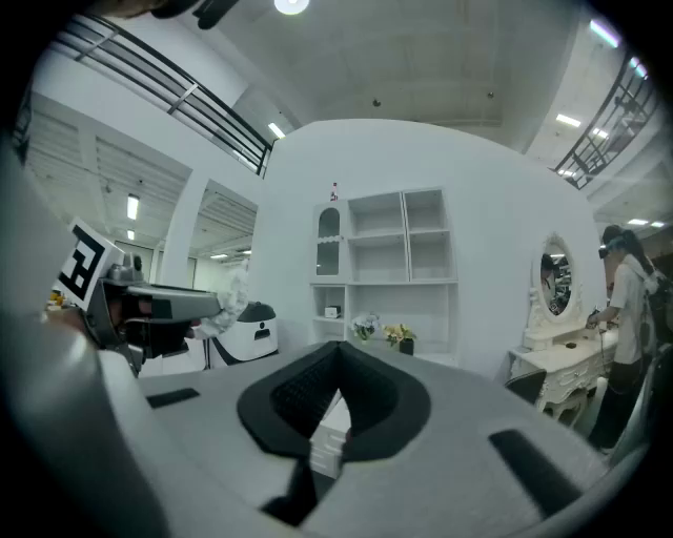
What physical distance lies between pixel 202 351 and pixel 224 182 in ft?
6.02

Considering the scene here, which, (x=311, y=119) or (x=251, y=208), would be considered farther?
(x=311, y=119)

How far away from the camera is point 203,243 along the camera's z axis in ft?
14.07

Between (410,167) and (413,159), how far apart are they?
0.365ft

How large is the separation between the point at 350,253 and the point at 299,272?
2.070 ft

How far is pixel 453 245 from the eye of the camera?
84.2 centimetres

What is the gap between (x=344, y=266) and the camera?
108.4cm

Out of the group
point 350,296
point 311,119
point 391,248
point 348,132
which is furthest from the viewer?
point 311,119

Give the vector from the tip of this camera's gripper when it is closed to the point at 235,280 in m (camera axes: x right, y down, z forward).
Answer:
(-0.131, -0.032, 0.078)

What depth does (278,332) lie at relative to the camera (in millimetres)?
1533

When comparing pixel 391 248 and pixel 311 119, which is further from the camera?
pixel 311 119

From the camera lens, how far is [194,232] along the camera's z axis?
3.40 meters

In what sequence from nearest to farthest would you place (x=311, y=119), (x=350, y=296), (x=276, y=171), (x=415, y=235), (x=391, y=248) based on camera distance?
(x=415, y=235) → (x=350, y=296) → (x=391, y=248) → (x=276, y=171) → (x=311, y=119)

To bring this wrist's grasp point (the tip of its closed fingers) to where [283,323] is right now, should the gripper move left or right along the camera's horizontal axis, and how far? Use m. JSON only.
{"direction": "left", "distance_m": 0.581}

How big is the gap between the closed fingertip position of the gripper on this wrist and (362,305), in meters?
1.19

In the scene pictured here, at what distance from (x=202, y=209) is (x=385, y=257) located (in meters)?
3.09

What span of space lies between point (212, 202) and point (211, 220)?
898mm

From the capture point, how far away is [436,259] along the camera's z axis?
1.07 metres

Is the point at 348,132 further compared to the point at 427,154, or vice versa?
the point at 348,132

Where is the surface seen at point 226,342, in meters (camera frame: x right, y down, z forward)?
(-0.810, 0.555, 0.918)

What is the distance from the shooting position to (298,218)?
165.7cm

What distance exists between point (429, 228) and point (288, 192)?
1.61m

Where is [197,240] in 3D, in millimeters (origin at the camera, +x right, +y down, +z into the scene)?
(-4499, -759, 3944)

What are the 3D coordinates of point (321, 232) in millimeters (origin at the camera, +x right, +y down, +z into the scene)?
(-148, -244, 1204)

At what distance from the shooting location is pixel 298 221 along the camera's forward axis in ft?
5.41

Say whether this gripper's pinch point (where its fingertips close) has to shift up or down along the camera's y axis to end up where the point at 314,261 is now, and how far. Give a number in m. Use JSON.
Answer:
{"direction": "up", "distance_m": 0.077}

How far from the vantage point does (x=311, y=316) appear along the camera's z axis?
3.724 feet
